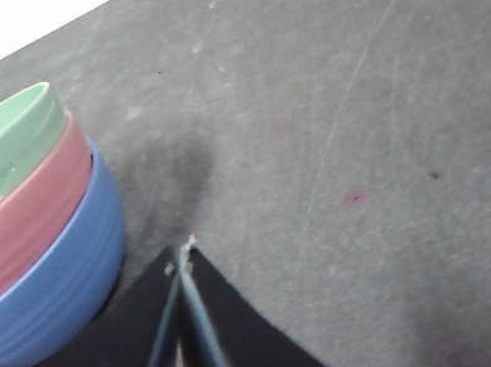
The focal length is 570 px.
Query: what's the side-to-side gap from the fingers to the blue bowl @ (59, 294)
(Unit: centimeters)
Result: left: 5.8 centimeters
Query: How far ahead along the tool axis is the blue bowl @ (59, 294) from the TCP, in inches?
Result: 4.6 inches
